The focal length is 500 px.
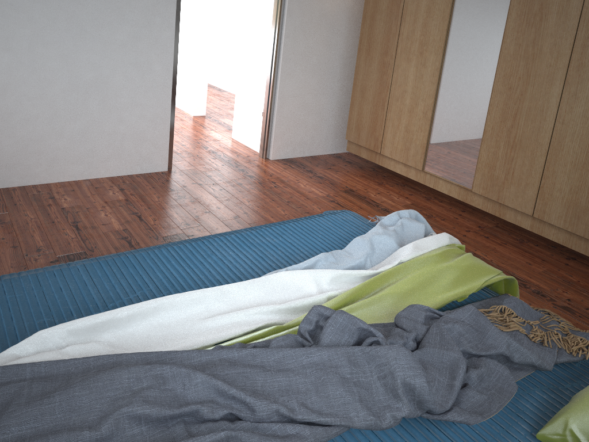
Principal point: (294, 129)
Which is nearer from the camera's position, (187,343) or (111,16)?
(187,343)

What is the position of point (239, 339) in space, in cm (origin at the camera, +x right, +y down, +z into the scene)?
(-16, 60, 144)

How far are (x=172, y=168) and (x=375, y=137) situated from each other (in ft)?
5.43

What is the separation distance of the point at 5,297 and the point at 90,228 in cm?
118

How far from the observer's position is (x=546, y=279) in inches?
110

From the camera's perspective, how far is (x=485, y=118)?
3.33 metres

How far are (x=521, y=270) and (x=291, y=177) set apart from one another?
1.78 m

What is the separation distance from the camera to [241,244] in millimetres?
2158

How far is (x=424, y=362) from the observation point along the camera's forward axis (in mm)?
1344

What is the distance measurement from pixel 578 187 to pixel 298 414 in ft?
7.87

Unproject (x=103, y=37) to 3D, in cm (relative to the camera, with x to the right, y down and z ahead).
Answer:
(-126, -61, 330)

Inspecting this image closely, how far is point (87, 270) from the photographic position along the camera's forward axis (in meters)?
1.83

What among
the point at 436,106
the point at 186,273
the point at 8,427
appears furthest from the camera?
the point at 436,106

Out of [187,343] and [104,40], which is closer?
[187,343]

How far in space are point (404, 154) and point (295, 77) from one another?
1.13 metres

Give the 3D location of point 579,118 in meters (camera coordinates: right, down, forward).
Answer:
(1.61, -0.06, 2.84)

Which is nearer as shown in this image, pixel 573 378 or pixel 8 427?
pixel 8 427

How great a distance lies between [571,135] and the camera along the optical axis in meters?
2.88

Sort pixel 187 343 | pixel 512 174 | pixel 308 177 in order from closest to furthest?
pixel 187 343, pixel 512 174, pixel 308 177

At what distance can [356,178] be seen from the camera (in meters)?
4.15

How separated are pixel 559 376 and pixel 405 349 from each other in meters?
0.68

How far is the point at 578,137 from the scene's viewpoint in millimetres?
2845

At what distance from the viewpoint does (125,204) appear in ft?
10.3
